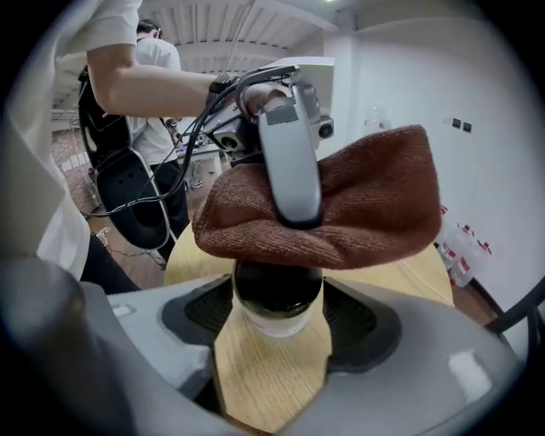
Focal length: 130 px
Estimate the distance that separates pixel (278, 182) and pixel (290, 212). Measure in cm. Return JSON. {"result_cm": 2.2}
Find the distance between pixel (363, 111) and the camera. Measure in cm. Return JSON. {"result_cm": 117.1}
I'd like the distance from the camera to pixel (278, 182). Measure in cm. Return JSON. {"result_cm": 8.6}
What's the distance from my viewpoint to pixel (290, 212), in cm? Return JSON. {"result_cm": 8.5}
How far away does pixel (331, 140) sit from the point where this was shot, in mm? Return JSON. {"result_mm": 1773}
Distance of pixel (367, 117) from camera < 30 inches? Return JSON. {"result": false}
